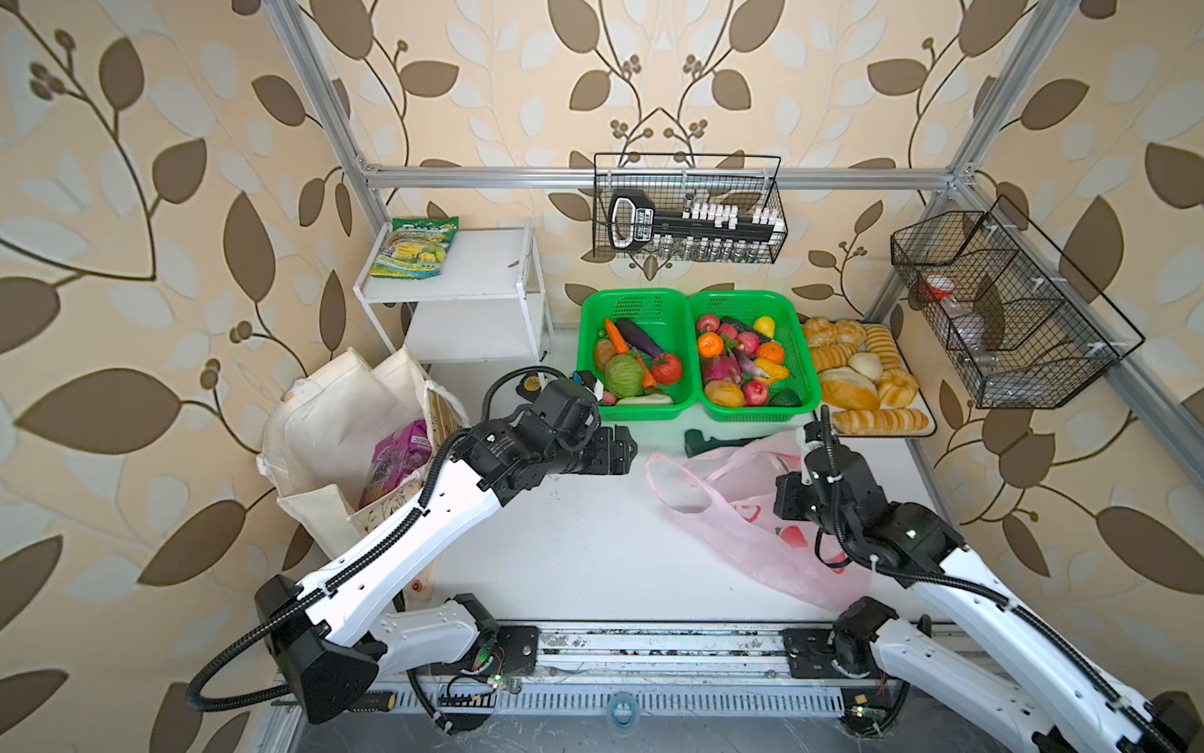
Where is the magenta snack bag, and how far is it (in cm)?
(390, 461), 84.1 cm
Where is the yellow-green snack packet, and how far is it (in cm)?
(414, 250), 85.5 cm
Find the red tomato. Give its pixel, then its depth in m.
(666, 370), 1.043 m
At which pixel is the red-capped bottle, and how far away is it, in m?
(937, 288), 0.822 m
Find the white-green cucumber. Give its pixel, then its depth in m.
(652, 400), 1.023 m
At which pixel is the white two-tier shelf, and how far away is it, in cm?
(487, 300), 82.5 cm
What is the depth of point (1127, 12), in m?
0.649
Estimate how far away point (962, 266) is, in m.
0.880
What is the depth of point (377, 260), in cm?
84.8
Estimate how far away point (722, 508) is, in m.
0.770
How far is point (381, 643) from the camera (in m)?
0.480
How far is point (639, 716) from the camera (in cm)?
69.2
